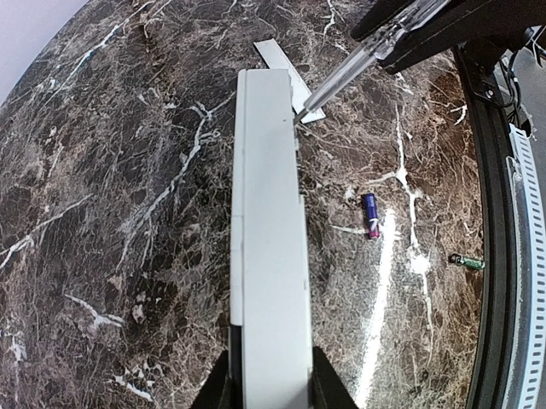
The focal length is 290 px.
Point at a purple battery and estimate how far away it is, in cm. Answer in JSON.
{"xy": [368, 199], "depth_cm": 27.1}
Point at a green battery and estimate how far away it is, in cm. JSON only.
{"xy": [455, 259], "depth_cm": 24.7}
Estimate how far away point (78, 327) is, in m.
0.219
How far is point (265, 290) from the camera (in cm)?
8.0
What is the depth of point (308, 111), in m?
0.117
